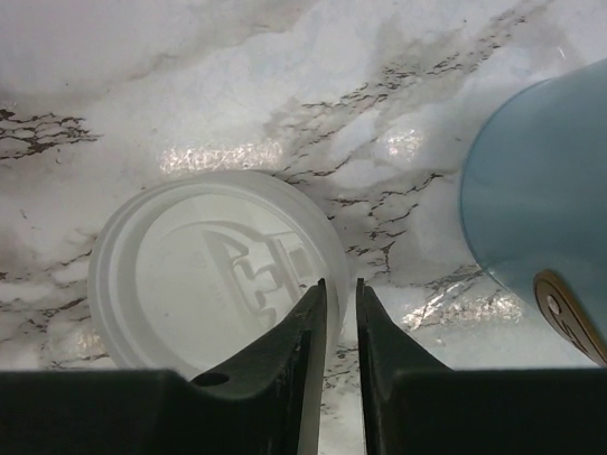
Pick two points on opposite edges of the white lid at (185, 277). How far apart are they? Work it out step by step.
Actual size: about 10.1 cm
Edges: (89, 295), (342, 250)
Apparent size = sqrt((342 - 89)^2 + (295 - 250)^2) = 257 px
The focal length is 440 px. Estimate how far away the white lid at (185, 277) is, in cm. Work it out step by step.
Depth = focal length * actual size / apparent size = 440 * 10.1 / 257 = 17.3 cm
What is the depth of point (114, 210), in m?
0.195
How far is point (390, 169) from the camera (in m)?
0.198
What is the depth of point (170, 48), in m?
0.185
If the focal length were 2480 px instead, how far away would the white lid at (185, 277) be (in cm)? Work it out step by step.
Depth = focal length * actual size / apparent size = 2480 * 10.1 / 257 = 97.5 cm
